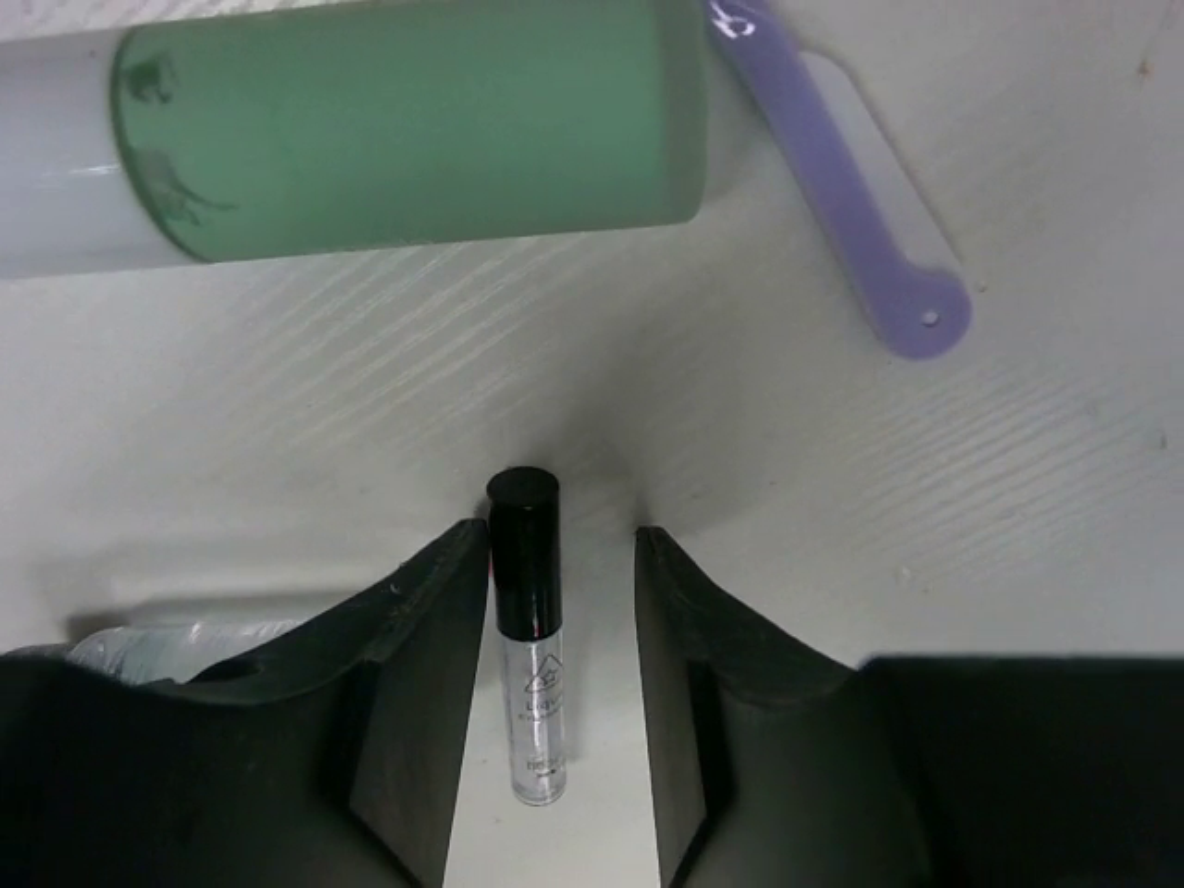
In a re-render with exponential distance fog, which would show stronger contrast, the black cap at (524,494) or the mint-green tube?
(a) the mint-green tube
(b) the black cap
(a) the mint-green tube
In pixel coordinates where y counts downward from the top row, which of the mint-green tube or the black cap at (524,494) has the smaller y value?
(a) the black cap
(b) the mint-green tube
(b) the mint-green tube
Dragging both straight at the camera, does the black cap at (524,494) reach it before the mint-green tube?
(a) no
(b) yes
(a) no
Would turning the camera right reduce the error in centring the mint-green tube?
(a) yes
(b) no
(b) no
